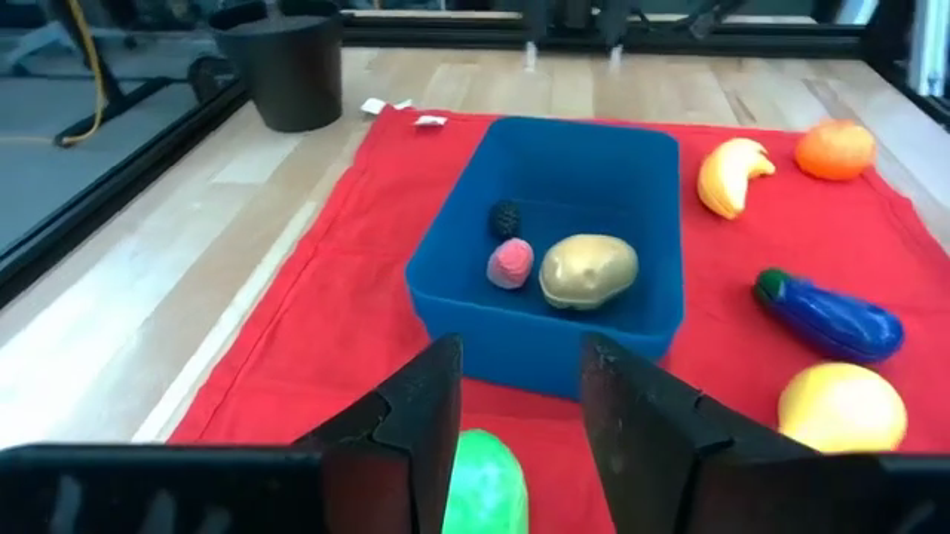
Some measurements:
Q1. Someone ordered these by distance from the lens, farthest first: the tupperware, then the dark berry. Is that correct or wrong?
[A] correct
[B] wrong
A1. B

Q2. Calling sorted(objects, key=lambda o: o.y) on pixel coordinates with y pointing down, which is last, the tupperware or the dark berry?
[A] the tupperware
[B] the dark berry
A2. A

